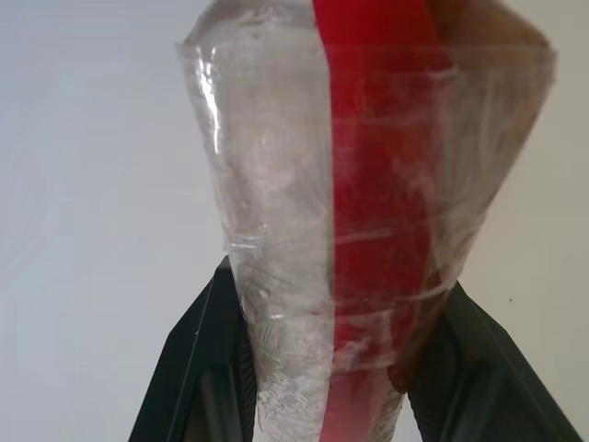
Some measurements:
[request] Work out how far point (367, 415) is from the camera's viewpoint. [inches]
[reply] It's about 2.9 inches away.
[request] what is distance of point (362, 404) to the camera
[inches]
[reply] Somewhere near 2.8 inches.
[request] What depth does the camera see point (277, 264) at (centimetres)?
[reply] About 6.3 centimetres.
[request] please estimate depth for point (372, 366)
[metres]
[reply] Estimated at 0.067 metres.
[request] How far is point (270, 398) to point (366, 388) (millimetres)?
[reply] Around 21 millimetres.
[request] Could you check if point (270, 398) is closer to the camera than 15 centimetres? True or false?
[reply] true
